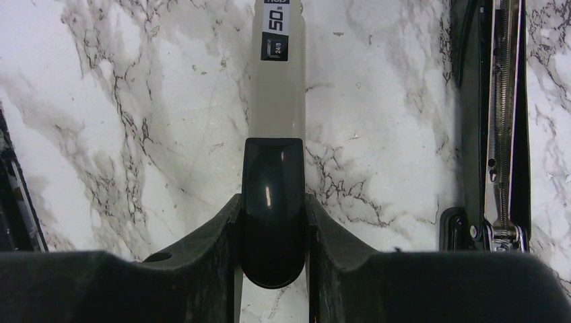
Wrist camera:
**Question:** How far does the camera sit from point 74,204? (in cm)
**Answer:** 20.3

**Question:** How far does the camera sit from point 426,114? (in cm)
**Answer:** 17.2

**Question:** How far does the camera sit from point 403,174? (in cm)
**Answer:** 17.3

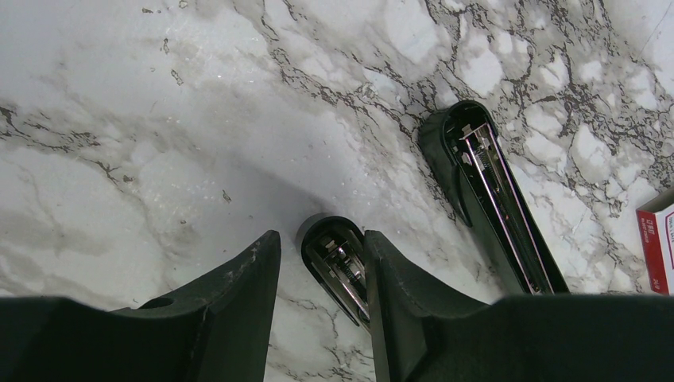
**Question:** How far does the camera sit from point 563,220? (in cm)
**Answer:** 20.8

**Question:** How far does the camera sit from point 539,24? (in cm)
**Answer:** 17.5

**Question:** How far does the camera sit from point 534,179? (in cm)
**Answer:** 19.6

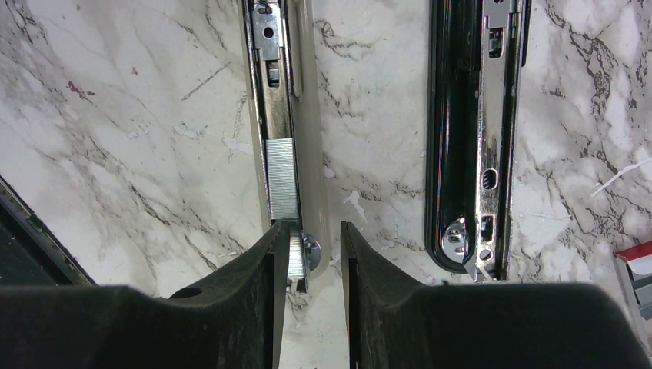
**Question:** How far does the camera sit from point 323,54? (in cm)
**Answer:** 15.9

**Question:** How far does the camera sit from point 402,211? (in cm)
**Answer:** 18.3

**Question:** How far does the camera sit from point 177,173? (in cm)
**Answer:** 18.4

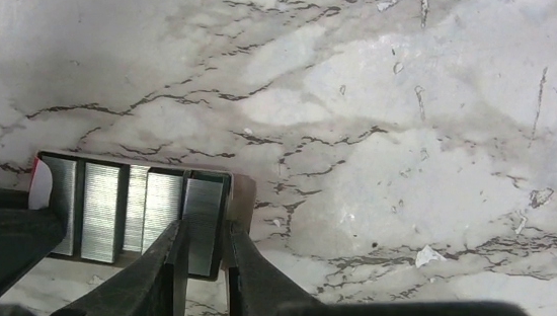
**Question:** How far does the camera sit from point 394,27? (in cm)
**Answer:** 14.6

**Question:** How far does the camera sit from point 420,191? (in cm)
**Answer:** 16.1

**Question:** How far does the camera sit from point 251,270? (in cm)
**Answer:** 9.5

